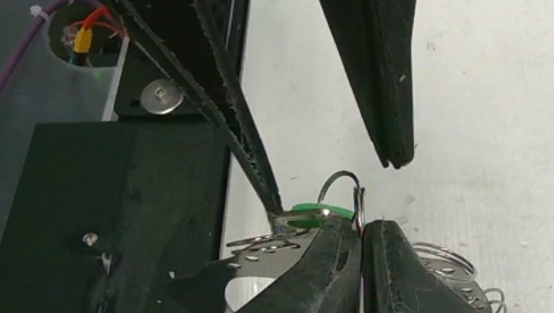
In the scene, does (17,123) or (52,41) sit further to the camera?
(52,41)

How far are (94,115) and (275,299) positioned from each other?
359 mm

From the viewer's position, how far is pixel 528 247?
1.068ft

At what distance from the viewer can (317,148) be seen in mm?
385

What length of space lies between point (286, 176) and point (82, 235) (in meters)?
0.130

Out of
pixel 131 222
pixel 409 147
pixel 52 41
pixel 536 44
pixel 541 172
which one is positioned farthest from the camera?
pixel 52 41

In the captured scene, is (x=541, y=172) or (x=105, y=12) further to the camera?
(x=105, y=12)

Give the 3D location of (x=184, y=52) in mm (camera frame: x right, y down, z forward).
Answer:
(-21, -24, 137)

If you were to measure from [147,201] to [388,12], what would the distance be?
0.270 meters

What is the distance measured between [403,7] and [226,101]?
5.1 cm

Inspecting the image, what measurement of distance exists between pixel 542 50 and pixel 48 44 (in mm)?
370

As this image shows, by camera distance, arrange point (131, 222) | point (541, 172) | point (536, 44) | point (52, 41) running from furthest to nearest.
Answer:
point (52, 41) → point (536, 44) → point (131, 222) → point (541, 172)

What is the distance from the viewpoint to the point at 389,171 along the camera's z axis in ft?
1.206

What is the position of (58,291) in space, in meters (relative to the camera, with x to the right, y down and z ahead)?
(-0.126, 0.079, 0.360)

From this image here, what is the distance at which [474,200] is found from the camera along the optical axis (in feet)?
1.140

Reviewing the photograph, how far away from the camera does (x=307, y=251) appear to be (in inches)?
4.66

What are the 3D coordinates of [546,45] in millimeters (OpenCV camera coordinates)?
(198, -82, 398)

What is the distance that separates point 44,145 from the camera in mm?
415

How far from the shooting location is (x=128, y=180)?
39.1 cm

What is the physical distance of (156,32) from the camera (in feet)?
0.441

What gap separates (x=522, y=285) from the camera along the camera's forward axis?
31.5 cm

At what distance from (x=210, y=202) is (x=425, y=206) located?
135 mm

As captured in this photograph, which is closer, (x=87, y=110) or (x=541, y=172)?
(x=541, y=172)
